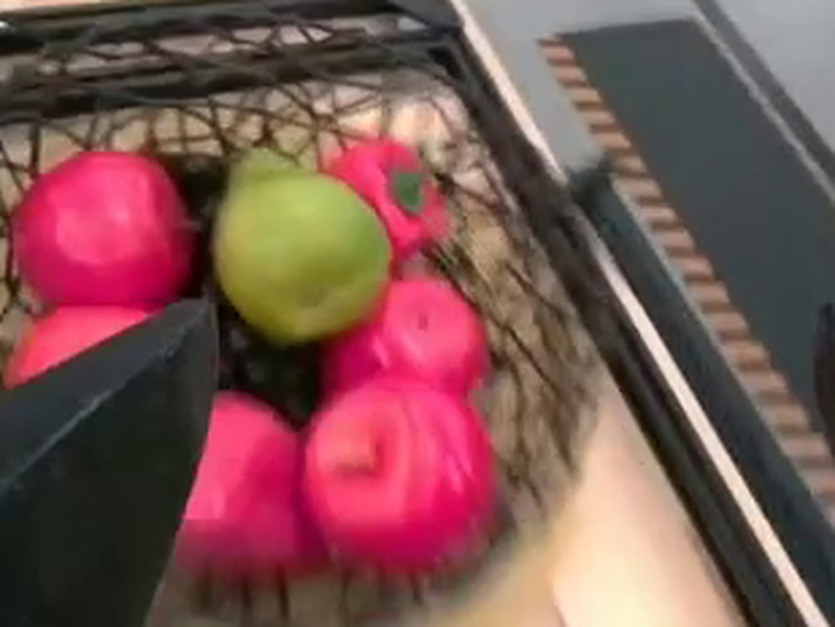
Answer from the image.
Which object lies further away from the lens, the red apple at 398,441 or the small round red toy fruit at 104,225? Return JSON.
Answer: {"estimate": "small round red toy fruit"}
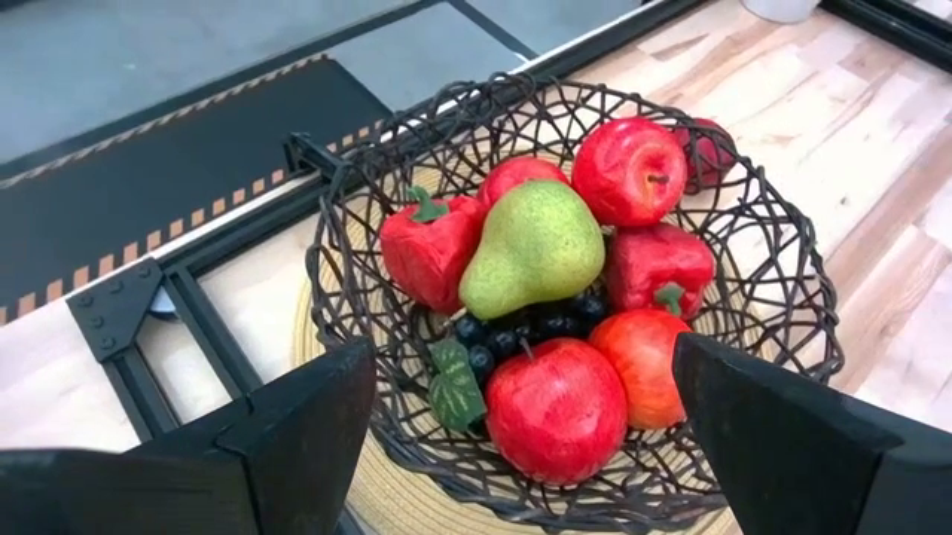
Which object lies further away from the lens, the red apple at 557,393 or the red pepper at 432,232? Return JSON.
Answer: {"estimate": "red pepper"}
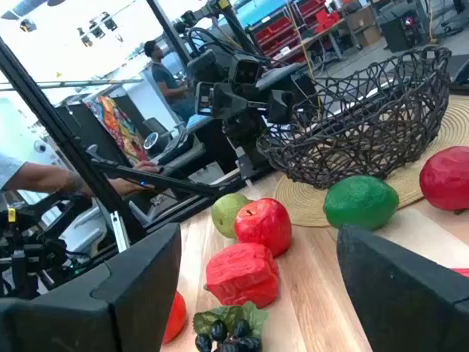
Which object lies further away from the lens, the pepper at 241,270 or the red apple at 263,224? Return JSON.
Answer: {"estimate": "red apple"}
